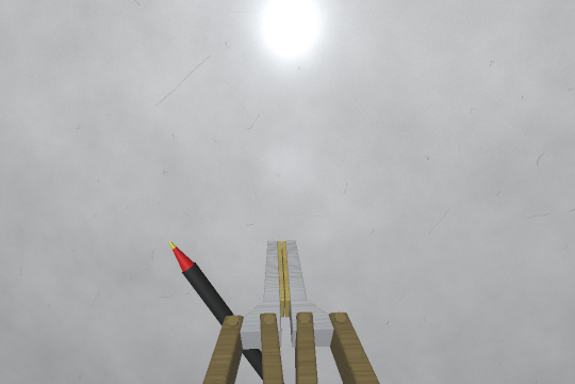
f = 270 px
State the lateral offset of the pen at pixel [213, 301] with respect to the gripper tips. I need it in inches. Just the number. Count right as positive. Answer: -1.7
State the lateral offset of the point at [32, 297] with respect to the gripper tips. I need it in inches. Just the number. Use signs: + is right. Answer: -6.9
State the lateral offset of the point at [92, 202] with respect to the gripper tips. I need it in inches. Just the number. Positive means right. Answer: -4.7
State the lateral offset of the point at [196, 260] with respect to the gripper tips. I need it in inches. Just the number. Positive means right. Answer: -2.1
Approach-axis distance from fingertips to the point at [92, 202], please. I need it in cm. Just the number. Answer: 3.0
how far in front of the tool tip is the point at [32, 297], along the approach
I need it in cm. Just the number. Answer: 0.9
